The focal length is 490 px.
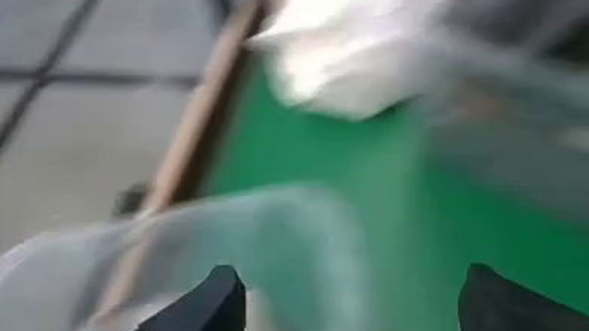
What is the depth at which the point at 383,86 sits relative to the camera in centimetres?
42.9

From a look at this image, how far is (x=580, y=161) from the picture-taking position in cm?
30.6

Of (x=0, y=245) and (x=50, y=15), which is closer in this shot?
(x=0, y=245)

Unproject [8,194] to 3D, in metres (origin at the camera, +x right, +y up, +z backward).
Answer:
(-0.999, -0.104, -1.712)

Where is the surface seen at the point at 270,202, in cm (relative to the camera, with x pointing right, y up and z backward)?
(-1.2, -1.9, -24.7)

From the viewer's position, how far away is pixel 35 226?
160.7cm

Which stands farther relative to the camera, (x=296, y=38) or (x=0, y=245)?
(x=0, y=245)

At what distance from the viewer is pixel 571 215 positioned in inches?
14.07

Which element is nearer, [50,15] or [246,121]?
[246,121]

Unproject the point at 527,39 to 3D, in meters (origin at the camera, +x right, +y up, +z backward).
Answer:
(0.140, 0.075, -0.294)

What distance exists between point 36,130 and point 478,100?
190.4 cm

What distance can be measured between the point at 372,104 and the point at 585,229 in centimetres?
20.0

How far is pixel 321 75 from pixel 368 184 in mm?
109

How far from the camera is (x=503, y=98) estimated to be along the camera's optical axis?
299 mm

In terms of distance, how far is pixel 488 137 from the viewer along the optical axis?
1.106ft

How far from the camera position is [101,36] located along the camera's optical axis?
2.130 meters

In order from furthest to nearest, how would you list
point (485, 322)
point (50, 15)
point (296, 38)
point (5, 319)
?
point (50, 15) > point (296, 38) > point (5, 319) > point (485, 322)

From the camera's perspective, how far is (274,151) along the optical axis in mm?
459

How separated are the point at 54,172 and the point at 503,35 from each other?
5.670 feet

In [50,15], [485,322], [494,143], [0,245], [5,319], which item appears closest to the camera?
[485,322]

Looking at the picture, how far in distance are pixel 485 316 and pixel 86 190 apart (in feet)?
5.684

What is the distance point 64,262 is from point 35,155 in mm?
1757

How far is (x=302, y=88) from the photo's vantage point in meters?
0.469
